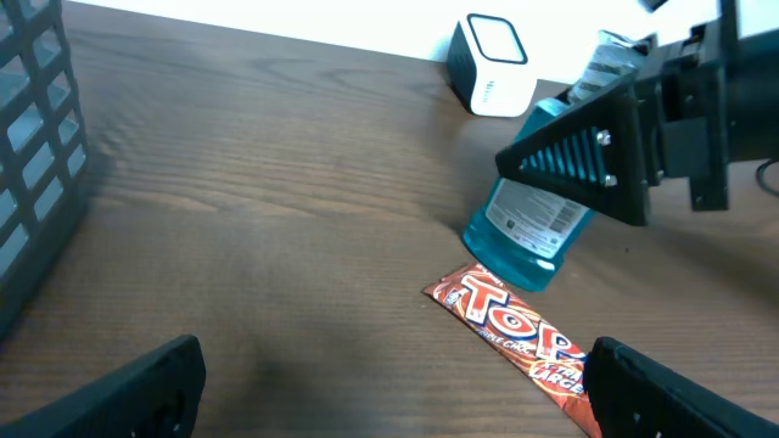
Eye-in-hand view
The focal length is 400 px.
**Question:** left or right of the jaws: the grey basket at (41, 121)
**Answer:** Left

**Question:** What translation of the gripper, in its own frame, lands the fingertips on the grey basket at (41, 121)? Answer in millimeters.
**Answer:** Left: 174 millimeters / up: 31 millimeters / forward: 126 millimeters

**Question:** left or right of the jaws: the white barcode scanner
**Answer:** Right

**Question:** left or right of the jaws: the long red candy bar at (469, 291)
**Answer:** Right

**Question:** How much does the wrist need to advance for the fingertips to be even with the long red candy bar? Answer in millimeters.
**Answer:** 162 millimeters

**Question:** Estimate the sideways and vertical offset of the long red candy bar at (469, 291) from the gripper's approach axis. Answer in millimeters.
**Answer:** Right: 55 millimeters / down: 99 millimeters

